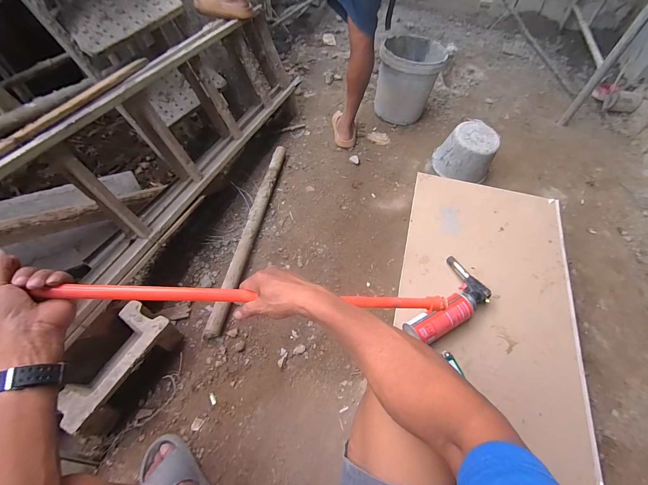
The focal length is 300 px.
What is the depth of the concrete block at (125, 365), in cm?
82.3
